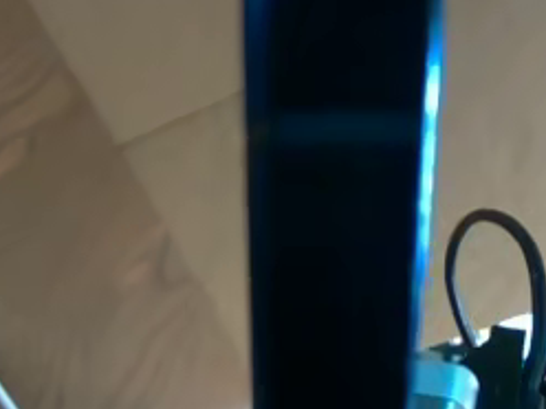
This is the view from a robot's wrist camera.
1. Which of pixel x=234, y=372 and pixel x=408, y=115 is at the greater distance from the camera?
pixel x=234, y=372
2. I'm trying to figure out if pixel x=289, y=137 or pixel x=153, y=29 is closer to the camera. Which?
pixel x=289, y=137
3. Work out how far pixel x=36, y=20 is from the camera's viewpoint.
~854 millimetres
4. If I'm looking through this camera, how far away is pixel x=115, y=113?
~894 millimetres
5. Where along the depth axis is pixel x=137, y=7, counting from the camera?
~841 millimetres
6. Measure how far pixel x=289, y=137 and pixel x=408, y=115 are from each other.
~8 millimetres
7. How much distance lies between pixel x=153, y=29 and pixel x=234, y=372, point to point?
~447 millimetres
